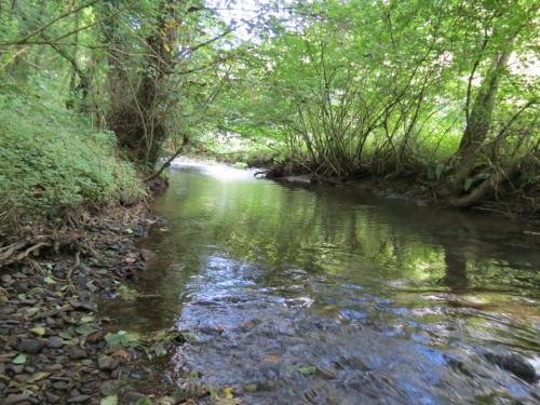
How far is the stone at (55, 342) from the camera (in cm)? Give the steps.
Opposite edges: (45, 342), (64, 342)
Actual size: about 13.6 cm
Size in the image = 64 - 45 = 19 px
Focal length: about 360 px
Depth = focal length * actual size / size in the image = 360 * 13.6 / 19 = 257.7 cm
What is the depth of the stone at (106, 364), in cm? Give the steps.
Opposite edges: (97, 363), (118, 363)
Actual size: about 14.7 cm
Size in the image = 118 - 97 = 21 px
Depth = focal length * actual size / size in the image = 360 * 14.7 / 21 = 252.0 cm
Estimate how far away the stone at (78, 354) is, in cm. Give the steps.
Opposite edges: (68, 353), (86, 353)
Actual size: about 13.0 cm
Size in the image = 86 - 68 = 18 px
Depth = focal length * actual size / size in the image = 360 * 13.0 / 18 = 260.0 cm
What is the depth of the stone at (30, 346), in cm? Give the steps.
Opposite edges: (19, 346), (44, 346)
Actual size: about 17.5 cm
Size in the image = 44 - 19 = 25 px
Depth = focal length * actual size / size in the image = 360 * 17.5 / 25 = 252.0 cm
